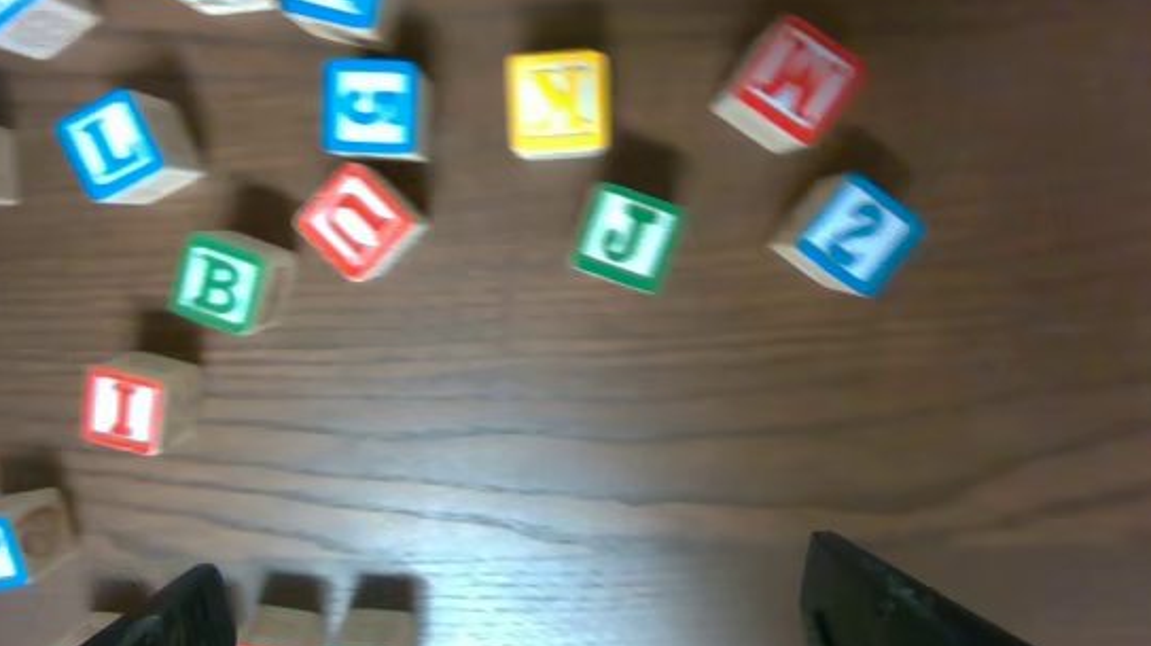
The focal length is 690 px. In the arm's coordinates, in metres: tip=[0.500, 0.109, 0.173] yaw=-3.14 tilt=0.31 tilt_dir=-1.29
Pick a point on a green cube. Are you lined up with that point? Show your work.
Green cube: pixel (632, 221)
Where the gripper would land: (537, 383)
Offset right in the picture ≈ 0.031 m
Offset up in the picture ≈ 0.061 m
Picture right, in the arm's axes = (cos(yaw), sin(yaw)) = (cos(-3.14), sin(-3.14)) = (-1.000, -0.002)
Picture up, in the arm's axes = (-sin(yaw), cos(yaw)) = (0.002, -1.000)
Move = offset right × picture right + offset up × picture up = 0.031 × (-1.000, -0.002) + 0.061 × (0.002, -1.000) = (-0.031, -0.061) m
New position = tip + move = (0.500, 0.109) + (-0.031, -0.061) = (0.469, 0.048) m
Distance to move = √((-0.031)² + (-0.061)²) = 0.068 m
Lined up (within 0.02 m)? 0.068 ≥ 0.02, so no
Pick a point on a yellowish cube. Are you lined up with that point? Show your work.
Yellowish cube: pixel (560, 79)
Where the gripper would land: (537, 383)
Offset right in the picture ≈ 0.007 m
Offset up in the picture ≈ 0.106 m
Picture right, in the arm's axes = (cos(yaw), sin(yaw)) = (cos(-3.14), sin(-3.14)) = (-1.000, -0.002)
Picture up, in the arm's axes = (-sin(yaw), cos(yaw)) = (0.002, -1.000)
Move = offset right × picture right + offset up × picture up = 0.007 × (-1.000, -0.002) + 0.106 × (0.002, -1.000) = (-0.007, -0.106) m
New position = tip + move = (0.500, 0.109) + (-0.007, -0.106) = (0.493, 0.003) m
Distance to move = √((-0.007)² + (-0.106)²) = 0.106 m
Lined up (within 0.02 m)? 0.106 ≥ 0.02, so no
